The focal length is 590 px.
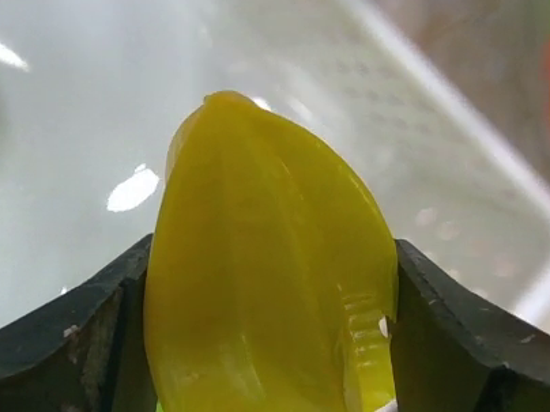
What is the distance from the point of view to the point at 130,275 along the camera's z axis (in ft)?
0.38

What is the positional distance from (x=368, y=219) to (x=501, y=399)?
5.4 cm

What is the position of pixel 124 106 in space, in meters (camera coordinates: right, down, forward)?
(-0.054, -0.036, 0.209)

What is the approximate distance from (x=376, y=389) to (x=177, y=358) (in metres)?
0.04

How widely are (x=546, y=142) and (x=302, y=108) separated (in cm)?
12.0

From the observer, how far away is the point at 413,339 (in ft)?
0.37

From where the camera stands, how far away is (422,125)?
0.24 m

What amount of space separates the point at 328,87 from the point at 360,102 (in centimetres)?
1.5

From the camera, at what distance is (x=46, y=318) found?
93mm

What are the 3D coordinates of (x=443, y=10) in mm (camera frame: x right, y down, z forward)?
(68, -79, 233)

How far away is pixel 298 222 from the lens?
0.11 m

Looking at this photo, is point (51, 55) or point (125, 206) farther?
point (125, 206)

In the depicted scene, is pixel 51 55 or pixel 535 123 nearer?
pixel 51 55

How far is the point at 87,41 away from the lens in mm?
199

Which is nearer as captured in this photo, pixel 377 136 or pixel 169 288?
pixel 169 288

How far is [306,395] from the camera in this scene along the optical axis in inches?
4.34

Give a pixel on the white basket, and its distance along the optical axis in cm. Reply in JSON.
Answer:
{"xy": [396, 98], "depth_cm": 23.5}

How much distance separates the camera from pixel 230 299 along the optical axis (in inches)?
4.35
